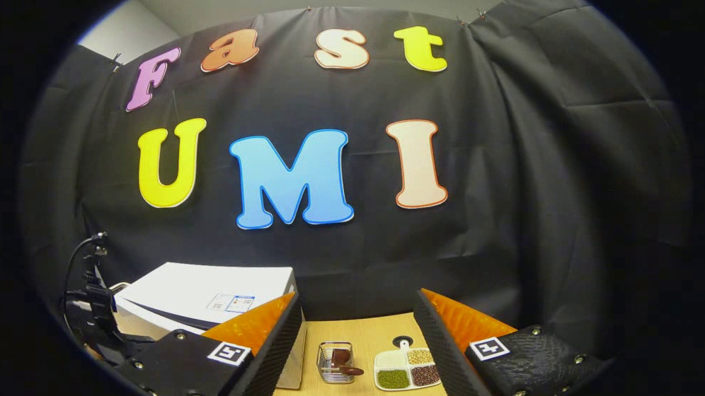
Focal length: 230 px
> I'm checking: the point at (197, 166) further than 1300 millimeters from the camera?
No.
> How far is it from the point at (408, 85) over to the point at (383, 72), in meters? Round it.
Around 0.10 meters.
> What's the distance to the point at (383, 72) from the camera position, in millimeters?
Around 654 millimeters.
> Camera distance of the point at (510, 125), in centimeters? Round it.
Around 60 centimeters.
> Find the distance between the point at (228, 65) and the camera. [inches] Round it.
Around 22 inches.
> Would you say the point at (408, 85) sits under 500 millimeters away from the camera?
No.
